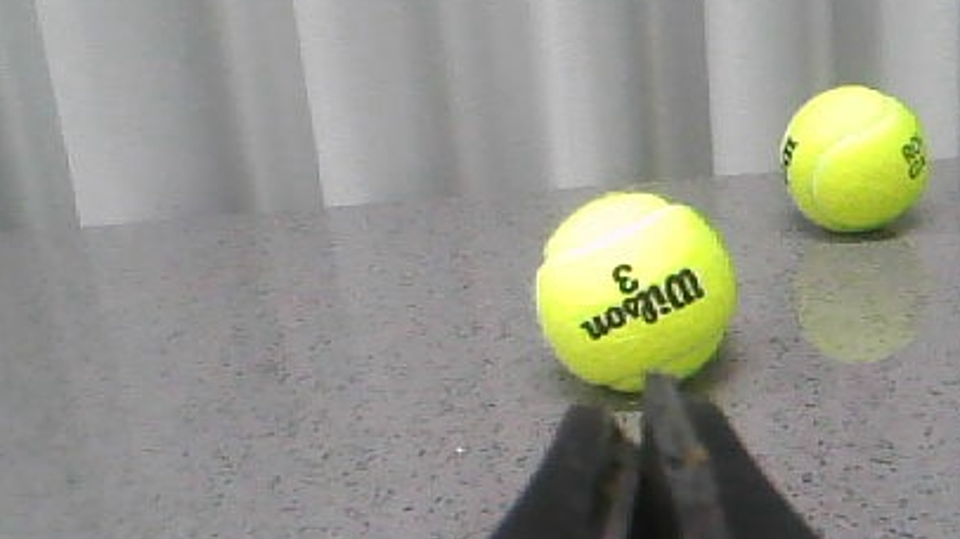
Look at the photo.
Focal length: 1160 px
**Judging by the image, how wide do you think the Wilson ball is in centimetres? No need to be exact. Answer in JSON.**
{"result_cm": 7}

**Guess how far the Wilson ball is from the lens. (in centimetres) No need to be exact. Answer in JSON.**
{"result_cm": 37}

